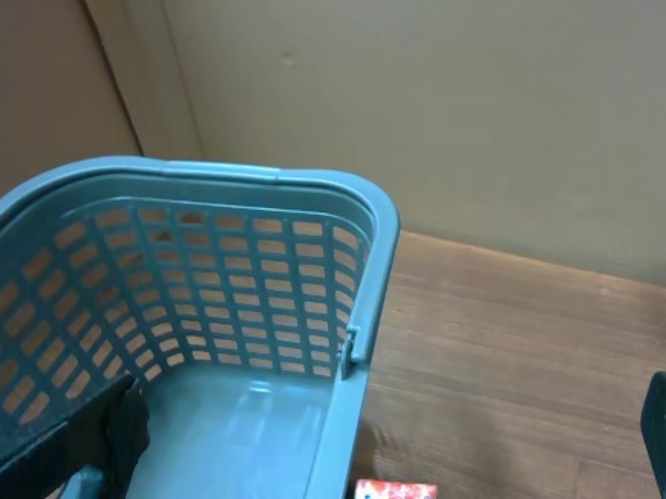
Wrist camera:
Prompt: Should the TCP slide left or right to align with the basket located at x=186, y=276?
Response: left

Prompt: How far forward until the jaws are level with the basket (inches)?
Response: Estimated 12.8 inches.

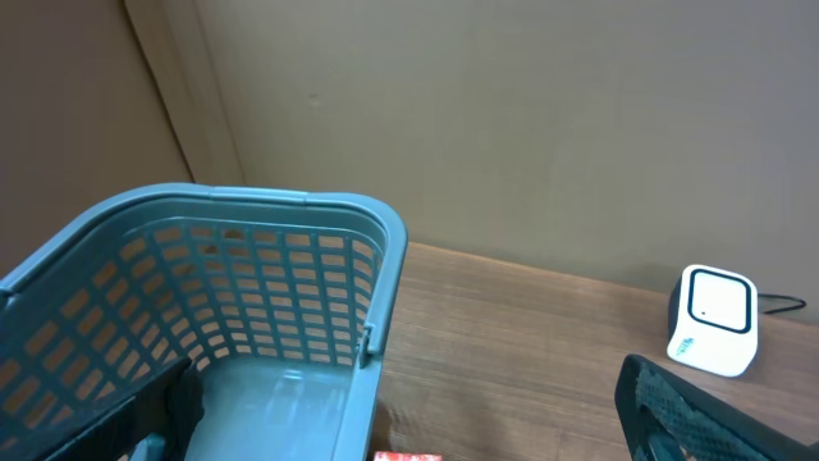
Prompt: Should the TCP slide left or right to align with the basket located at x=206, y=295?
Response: left

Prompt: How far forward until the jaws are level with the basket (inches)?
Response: Estimated 12.8 inches.

